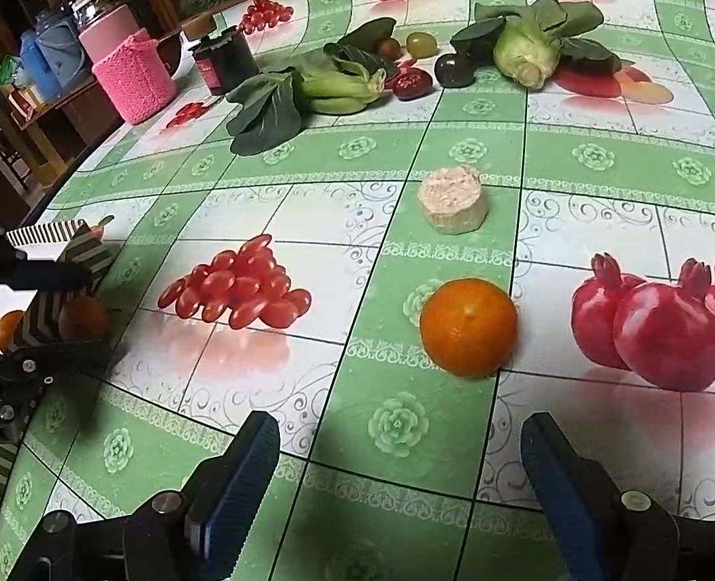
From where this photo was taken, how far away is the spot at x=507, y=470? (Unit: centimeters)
Close to 11.6 cm.
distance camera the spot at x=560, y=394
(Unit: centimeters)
Estimated at 12.5 cm.
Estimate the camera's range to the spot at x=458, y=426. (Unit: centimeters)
That's 12.9 cm.
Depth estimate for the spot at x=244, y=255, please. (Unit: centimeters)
Somewhere near 21.1 cm.
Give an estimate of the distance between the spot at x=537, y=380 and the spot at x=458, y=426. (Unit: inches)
The distance is about 1.2 in.
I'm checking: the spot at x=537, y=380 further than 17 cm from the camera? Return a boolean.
false
